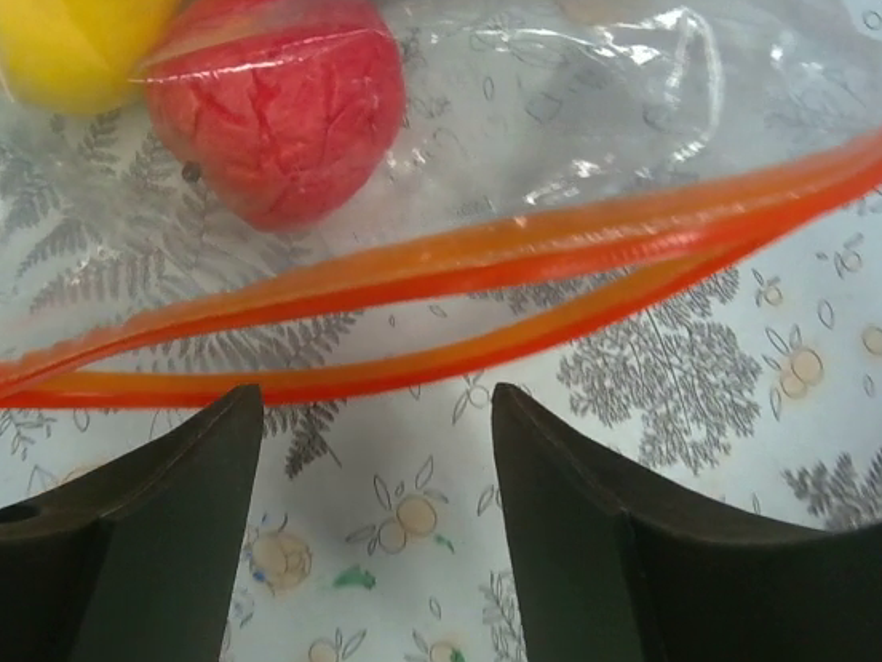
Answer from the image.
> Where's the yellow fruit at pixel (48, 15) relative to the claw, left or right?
left
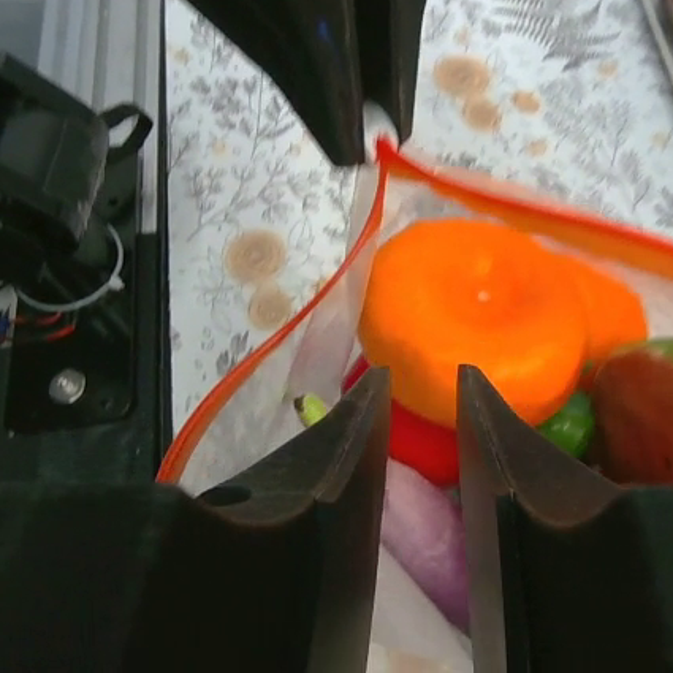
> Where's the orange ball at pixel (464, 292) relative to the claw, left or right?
right
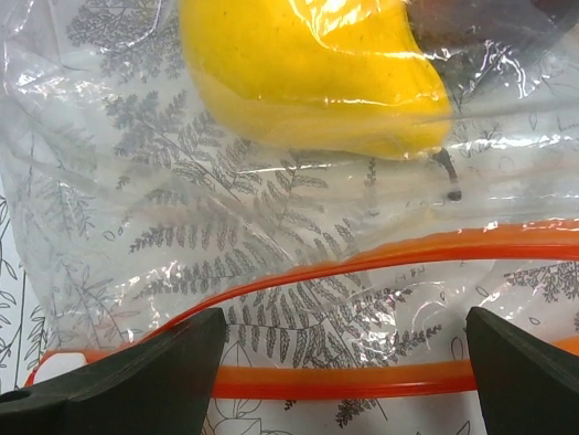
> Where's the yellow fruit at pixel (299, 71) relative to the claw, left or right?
left
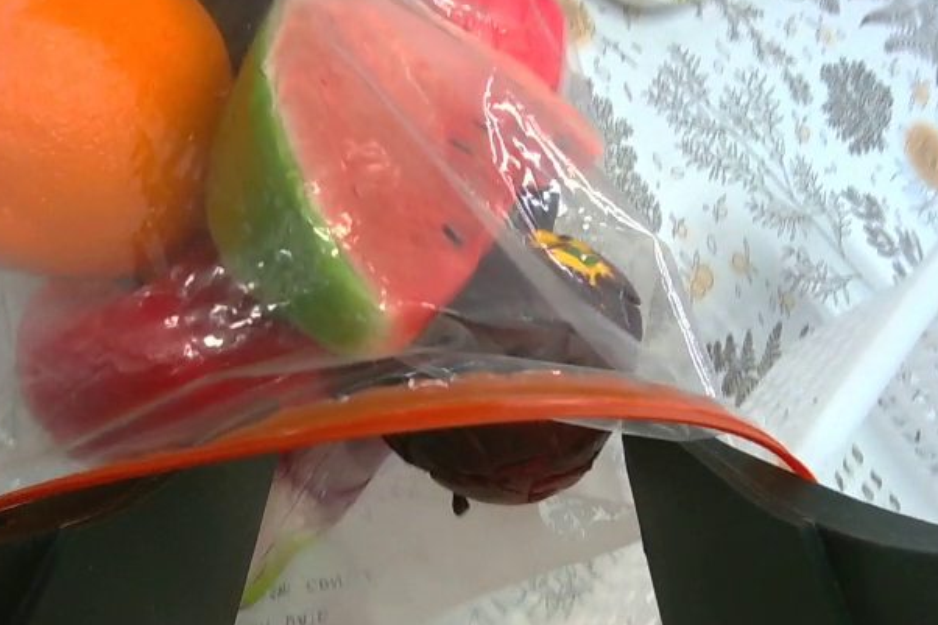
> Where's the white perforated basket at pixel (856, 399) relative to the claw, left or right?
right
